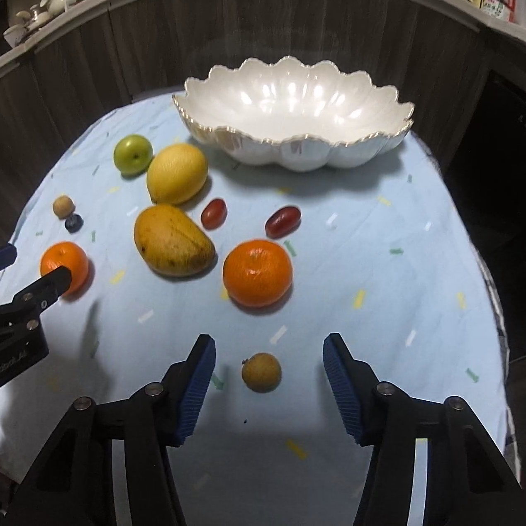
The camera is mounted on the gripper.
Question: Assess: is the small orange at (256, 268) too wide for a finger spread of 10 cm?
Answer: Nope.

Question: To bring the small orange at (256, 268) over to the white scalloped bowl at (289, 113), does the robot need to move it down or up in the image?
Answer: Up.

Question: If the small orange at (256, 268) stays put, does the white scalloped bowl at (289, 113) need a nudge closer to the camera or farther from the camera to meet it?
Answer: Closer.

